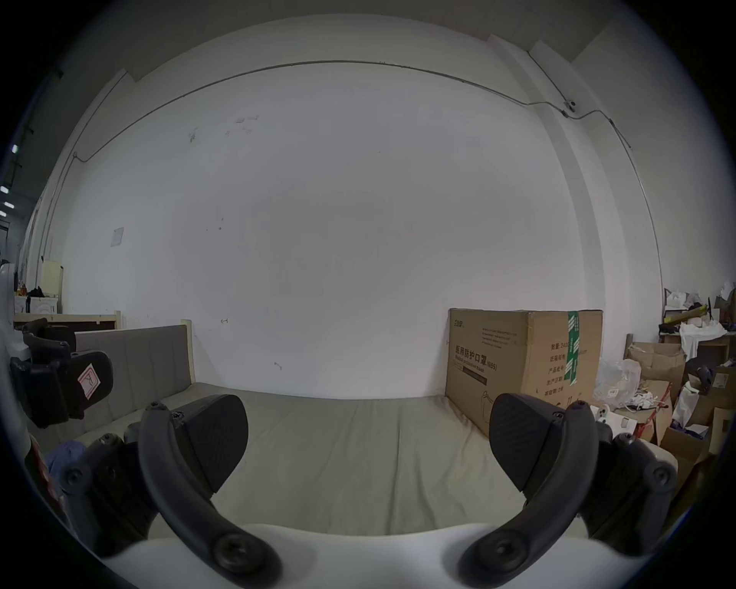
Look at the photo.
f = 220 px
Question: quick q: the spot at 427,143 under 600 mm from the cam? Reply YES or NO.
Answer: NO.

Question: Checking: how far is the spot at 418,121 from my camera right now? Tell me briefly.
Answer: The distance between the lens and the spot at 418,121 is 1168 mm.

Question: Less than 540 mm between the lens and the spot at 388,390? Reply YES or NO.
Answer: NO.

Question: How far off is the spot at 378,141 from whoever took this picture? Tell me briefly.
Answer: The camera is separated from the spot at 378,141 by 1150 mm.

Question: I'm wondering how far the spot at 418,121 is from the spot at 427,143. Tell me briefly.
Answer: Straight-line distance, the spot at 427,143 to the spot at 418,121: 211 mm.

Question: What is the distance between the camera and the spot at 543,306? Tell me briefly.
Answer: The z-distance from the camera to the spot at 543,306 is 1162 mm.

